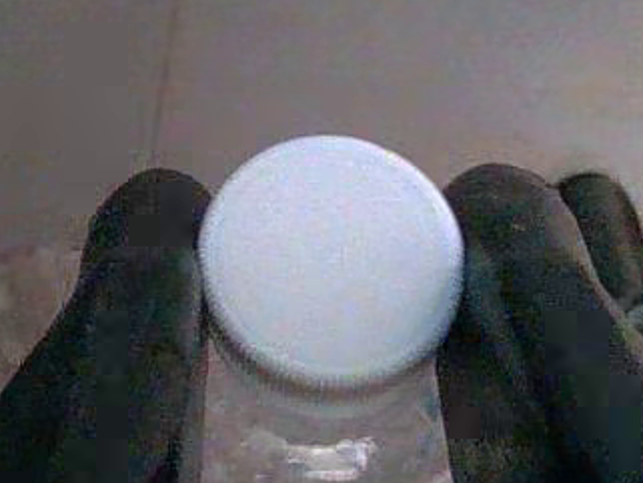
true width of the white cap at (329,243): 3 centimeters.
